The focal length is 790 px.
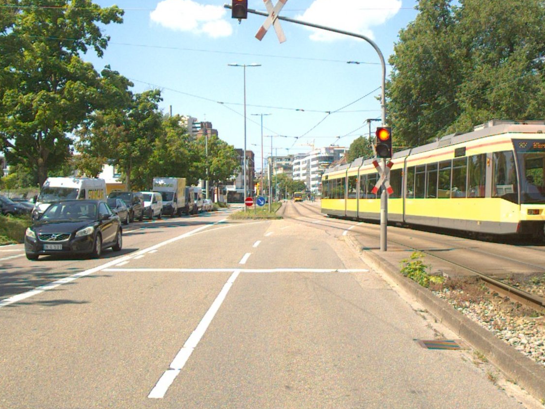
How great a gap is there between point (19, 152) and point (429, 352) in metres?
37.5

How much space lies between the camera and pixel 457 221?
25800 millimetres

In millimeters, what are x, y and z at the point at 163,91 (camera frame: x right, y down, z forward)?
(-8698, -8620, 63136)

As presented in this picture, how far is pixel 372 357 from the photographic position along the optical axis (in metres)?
7.54

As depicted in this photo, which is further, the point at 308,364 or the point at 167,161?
the point at 167,161

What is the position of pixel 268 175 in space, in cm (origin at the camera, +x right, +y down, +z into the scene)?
(-30, -201, 5816)

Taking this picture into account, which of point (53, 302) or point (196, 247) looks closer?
point (53, 302)

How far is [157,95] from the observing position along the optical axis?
62.1 metres

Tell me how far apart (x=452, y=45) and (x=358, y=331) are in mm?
55138

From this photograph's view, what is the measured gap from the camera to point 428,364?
7313 mm

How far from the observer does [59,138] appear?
130 feet

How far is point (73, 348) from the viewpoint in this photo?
8019 millimetres

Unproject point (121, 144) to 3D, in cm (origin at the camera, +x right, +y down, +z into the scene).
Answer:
(-993, -380, 5250)

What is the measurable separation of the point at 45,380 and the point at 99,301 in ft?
16.0

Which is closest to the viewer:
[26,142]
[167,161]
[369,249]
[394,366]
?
[394,366]

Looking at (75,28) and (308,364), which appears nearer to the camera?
(308,364)

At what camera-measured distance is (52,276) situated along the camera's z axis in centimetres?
1548

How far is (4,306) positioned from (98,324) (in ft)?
7.25

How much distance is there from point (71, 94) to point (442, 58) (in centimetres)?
3254

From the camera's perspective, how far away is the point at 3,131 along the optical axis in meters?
36.4

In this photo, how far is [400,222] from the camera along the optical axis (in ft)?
114

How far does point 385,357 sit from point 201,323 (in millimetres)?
2830

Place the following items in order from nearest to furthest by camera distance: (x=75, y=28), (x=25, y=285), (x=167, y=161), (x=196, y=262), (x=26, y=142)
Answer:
(x=25, y=285) → (x=196, y=262) → (x=26, y=142) → (x=75, y=28) → (x=167, y=161)
